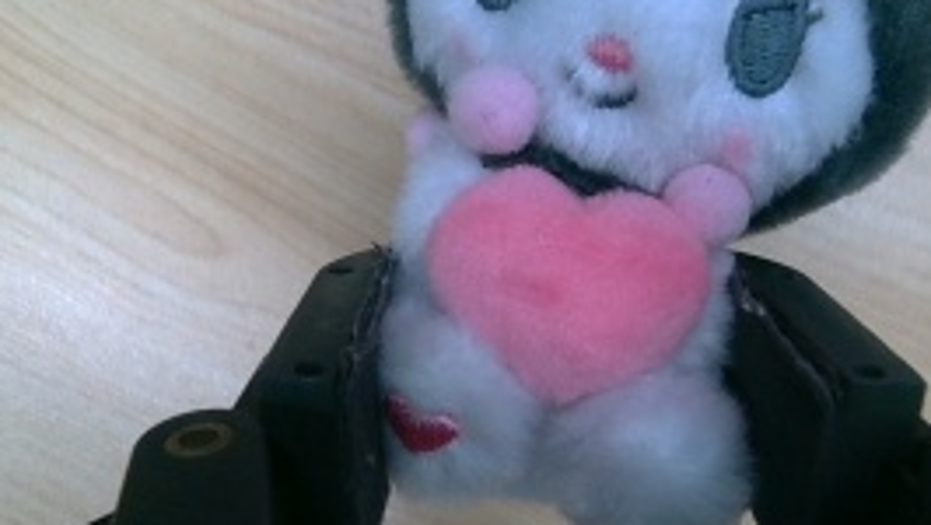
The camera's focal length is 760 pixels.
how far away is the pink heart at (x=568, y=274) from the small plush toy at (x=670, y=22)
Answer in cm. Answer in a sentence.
The pink heart at (x=568, y=274) lies at a distance from the small plush toy at (x=670, y=22) of about 2.6 centimeters.

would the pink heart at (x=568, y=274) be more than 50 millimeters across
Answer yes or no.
no

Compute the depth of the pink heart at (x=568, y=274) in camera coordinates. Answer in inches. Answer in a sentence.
Seen from the camera, the pink heart at (x=568, y=274) lies at a depth of 2.8 inches.

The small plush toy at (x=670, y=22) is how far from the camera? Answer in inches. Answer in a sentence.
The small plush toy at (x=670, y=22) has a depth from the camera of 2.8 inches.

